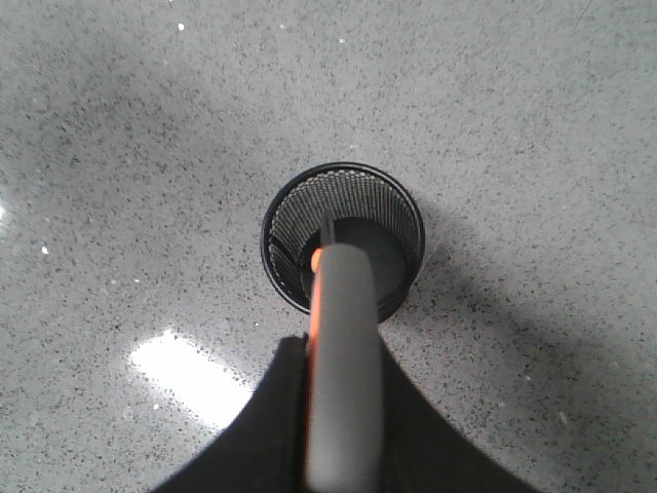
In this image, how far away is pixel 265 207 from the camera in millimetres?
381

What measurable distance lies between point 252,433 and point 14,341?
371mm

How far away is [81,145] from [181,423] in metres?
0.234

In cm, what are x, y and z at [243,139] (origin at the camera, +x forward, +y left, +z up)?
(39.9, 7.0, 7.7)

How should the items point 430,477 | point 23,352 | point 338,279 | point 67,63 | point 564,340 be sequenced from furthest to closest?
point 67,63, point 23,352, point 564,340, point 338,279, point 430,477

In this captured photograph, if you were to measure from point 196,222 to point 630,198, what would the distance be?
1.033ft

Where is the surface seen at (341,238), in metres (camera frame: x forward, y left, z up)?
(0.360, -0.006, -0.002)

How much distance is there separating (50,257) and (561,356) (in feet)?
1.226

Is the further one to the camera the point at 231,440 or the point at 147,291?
the point at 147,291

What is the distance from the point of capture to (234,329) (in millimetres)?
359

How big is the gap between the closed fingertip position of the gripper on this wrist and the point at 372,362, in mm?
39

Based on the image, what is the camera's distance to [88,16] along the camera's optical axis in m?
0.446

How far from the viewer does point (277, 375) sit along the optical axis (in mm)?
93

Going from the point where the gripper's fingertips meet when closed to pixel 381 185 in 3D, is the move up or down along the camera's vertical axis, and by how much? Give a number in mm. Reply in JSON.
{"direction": "up", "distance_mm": 60}

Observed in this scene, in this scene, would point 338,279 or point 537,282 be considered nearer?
point 338,279

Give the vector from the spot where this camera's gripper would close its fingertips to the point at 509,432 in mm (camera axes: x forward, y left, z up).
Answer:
(206, -112, -94)

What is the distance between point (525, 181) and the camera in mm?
368

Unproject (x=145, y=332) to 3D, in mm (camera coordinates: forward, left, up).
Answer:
(365, 135, -70)

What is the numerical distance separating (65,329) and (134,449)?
102 millimetres

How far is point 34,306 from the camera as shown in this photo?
0.377 metres

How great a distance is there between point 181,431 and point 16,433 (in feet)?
0.386

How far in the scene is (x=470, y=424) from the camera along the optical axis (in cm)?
32.7

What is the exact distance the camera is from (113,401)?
0.353 m

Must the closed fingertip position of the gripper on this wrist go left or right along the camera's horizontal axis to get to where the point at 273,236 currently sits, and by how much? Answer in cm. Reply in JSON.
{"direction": "left", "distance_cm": 3.4}

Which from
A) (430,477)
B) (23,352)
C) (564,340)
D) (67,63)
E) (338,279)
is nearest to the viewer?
(430,477)

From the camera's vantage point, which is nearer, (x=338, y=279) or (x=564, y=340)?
(x=338, y=279)

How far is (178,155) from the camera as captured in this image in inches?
15.76
